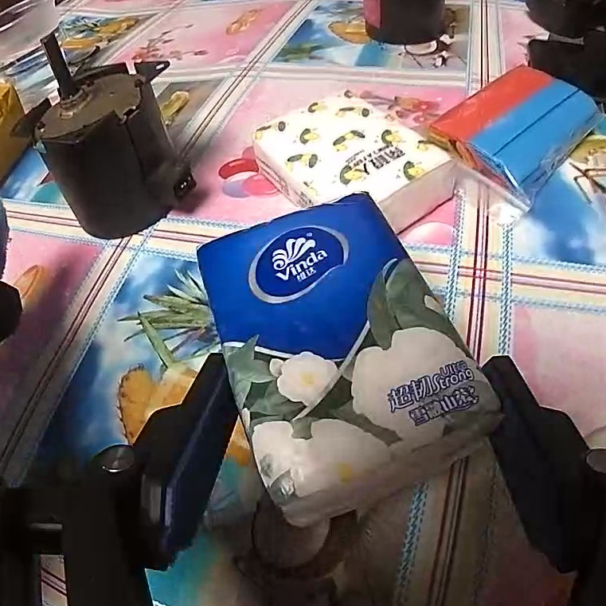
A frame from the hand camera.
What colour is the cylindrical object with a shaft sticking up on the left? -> It is black.
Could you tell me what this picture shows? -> A robot gripper's jaws are on either side of a Vinda tissue pack on a table with a colourful patterned cloth, with other packs and dark motor-like objects around it.
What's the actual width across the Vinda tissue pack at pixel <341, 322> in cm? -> About 5.1 centimetres
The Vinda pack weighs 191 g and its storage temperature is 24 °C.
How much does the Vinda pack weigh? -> The Vinda pack weighs 191 g.
